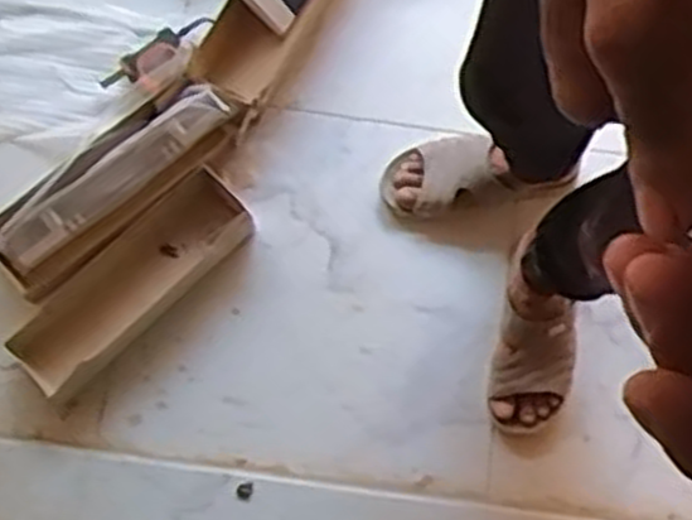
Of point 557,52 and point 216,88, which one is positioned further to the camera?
point 216,88

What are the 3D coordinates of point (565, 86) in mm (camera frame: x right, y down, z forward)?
(51, -40, 225)

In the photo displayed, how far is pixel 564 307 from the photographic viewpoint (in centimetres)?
122.6

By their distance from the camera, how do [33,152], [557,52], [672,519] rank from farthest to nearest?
[33,152]
[672,519]
[557,52]

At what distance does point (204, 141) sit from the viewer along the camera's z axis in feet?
4.297

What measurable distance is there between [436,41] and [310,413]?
544mm

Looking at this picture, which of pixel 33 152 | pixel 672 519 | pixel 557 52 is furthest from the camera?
pixel 33 152

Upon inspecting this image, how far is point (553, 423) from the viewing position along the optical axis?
1233mm

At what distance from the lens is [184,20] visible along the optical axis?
1.409m

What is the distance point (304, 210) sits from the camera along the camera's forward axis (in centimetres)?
131.8

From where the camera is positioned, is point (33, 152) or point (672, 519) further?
point (33, 152)

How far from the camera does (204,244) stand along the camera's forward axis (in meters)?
1.276

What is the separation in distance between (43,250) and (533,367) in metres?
0.650

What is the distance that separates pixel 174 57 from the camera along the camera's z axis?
51.96 inches

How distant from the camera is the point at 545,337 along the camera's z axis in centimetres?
122.8

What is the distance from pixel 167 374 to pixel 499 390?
42.6cm

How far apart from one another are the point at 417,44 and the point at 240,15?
0.827 feet

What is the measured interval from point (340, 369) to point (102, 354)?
0.301 metres

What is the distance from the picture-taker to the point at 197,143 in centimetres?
131.0

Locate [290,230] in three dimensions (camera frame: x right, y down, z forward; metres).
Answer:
(-0.074, -0.040, 1.312)

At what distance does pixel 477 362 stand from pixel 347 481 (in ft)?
0.731

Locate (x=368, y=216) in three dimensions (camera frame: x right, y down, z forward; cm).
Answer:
(3.1, -5.9, 133.2)
